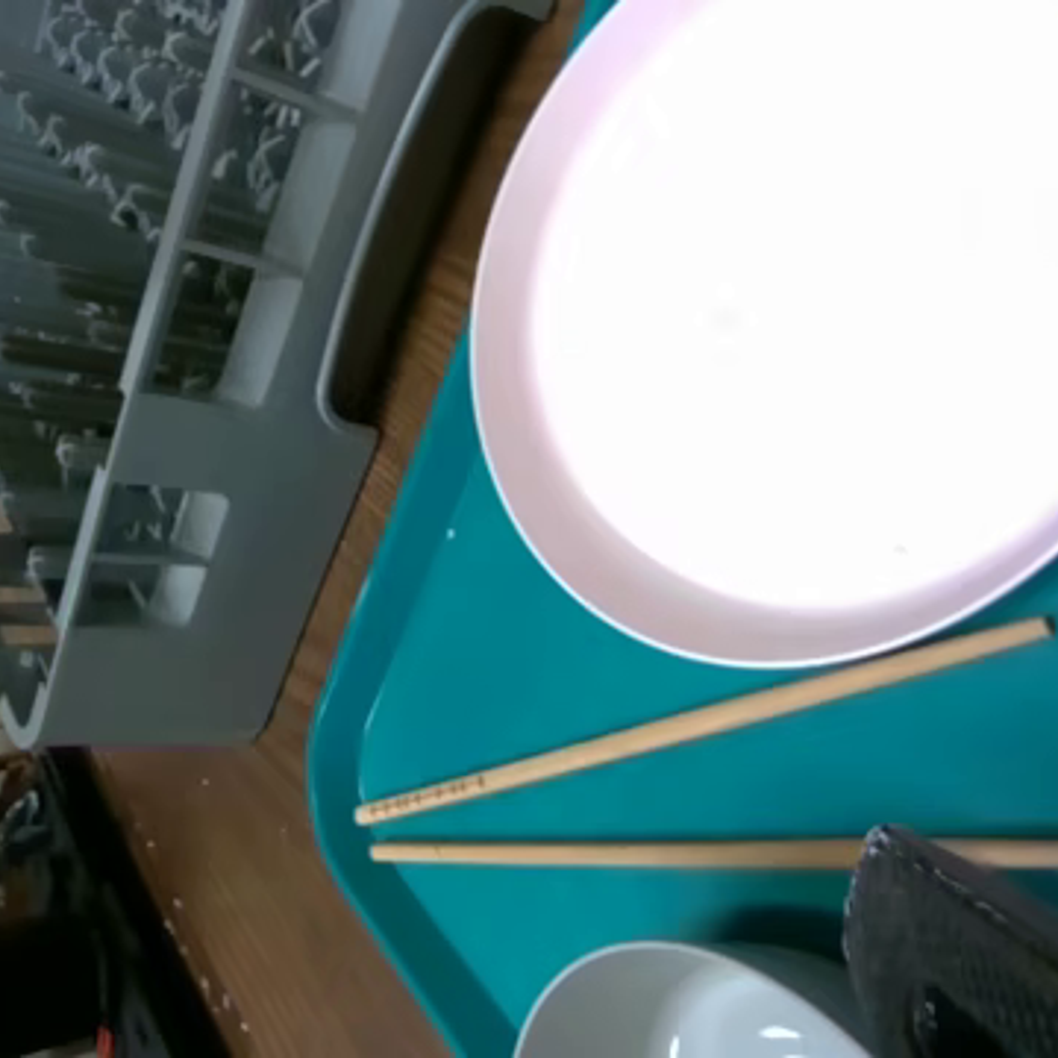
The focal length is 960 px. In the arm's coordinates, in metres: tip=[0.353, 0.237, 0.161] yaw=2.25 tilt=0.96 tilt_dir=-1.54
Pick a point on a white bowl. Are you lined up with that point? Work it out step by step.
White bowl: pixel (653, 1000)
Going straight down, the gripper lands at: (970, 736)
Offset right in the image ≈ -0.065 m
Offset up in the image ≈ -0.067 m
Image right, in the arm's axes = (cos(yaw), sin(yaw)) = (cos(2.25), sin(2.25)) = (-0.628, 0.778)
Image up, in the arm's axes = (-sin(yaw), cos(yaw)) = (-0.778, -0.628)
Move = offset right × image right + offset up × image up = -0.065 × (-0.628, 0.778) + (-0.067) × (-0.778, -0.628) = (0.093, -0.008) m
New position = tip + move = (0.353, 0.237) + (0.093, -0.008) = (0.446, 0.229) m
Distance to move = √(0.093² + (-0.008)²) = 0.093 m
Lined up (within 0.02 m)? 0.093 ≥ 0.02, so no
